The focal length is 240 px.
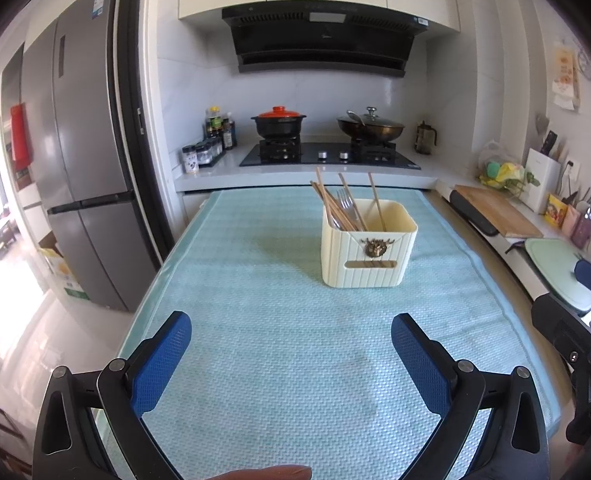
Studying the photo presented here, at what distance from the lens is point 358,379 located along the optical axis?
28.1cm

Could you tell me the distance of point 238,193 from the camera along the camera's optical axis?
81.1 cm

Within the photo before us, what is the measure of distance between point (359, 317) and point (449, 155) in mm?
1072

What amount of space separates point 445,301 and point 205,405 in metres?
0.450

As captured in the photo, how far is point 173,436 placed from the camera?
0.657 feet

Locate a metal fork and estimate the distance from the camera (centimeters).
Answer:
(345, 205), 46.7 centimeters

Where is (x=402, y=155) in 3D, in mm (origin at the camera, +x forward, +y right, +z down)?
(1077, 545, -430)

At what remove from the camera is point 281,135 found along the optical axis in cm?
98.1

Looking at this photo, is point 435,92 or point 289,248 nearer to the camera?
point 289,248

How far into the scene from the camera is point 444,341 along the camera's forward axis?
0.318 m

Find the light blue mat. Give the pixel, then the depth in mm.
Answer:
[253, 338], 349 mm

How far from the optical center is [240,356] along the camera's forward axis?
32.0cm

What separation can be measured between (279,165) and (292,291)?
1.947 feet

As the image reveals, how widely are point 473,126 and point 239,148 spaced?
45.61 inches

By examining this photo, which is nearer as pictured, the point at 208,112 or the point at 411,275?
the point at 411,275

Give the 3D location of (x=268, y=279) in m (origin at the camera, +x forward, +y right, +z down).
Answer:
(0.463, -0.052, 0.076)

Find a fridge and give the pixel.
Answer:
(78, 164)

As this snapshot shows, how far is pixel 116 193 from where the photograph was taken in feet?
2.557

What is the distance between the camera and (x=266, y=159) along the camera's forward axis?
954 mm

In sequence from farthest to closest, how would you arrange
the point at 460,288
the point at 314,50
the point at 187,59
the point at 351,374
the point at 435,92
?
the point at 435,92
the point at 314,50
the point at 187,59
the point at 460,288
the point at 351,374

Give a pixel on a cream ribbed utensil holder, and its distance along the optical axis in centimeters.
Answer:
[367,249], 38.1 centimeters
